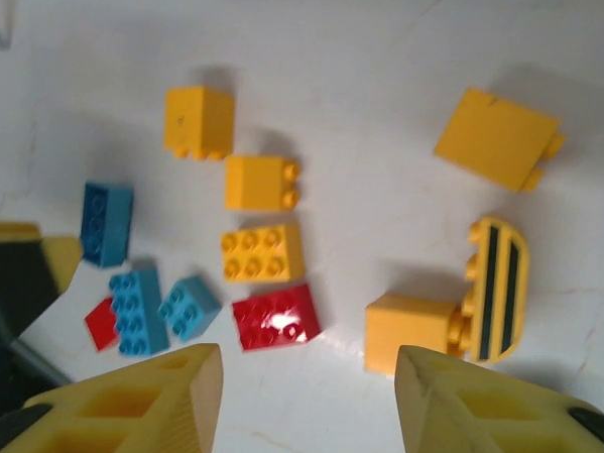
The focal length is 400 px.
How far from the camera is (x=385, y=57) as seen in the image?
8.37 inches

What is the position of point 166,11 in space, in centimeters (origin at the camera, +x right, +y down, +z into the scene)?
(-10.0, -15.8, 28.8)

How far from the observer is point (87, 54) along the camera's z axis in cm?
33.5

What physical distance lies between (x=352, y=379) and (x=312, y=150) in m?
0.14

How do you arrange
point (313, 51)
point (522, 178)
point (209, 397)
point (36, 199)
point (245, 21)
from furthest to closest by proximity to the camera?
point (36, 199)
point (245, 21)
point (313, 51)
point (522, 178)
point (209, 397)

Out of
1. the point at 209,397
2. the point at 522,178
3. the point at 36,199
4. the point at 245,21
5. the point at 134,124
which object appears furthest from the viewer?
the point at 36,199

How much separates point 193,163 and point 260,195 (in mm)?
82

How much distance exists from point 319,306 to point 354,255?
39 millimetres

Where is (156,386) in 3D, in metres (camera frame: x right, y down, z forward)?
(-0.026, 0.029, 0.072)

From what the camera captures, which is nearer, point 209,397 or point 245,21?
point 209,397

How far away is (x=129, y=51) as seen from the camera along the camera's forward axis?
310 mm

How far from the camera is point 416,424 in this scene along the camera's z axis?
0.258ft

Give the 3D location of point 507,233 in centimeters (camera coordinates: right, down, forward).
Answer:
(8.4, 0.3, 16.1)

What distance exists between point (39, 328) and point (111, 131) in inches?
8.63

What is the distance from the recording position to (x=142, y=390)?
7.2 cm

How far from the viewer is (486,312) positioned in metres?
0.17

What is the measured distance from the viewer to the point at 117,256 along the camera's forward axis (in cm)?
31.3

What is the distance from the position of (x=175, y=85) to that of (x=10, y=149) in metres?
0.24

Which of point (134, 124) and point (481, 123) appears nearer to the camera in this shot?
point (481, 123)

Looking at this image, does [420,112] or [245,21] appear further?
[245,21]

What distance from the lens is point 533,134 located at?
15.4cm

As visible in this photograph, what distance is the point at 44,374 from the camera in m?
0.38

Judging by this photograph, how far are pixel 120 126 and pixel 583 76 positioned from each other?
0.31 m
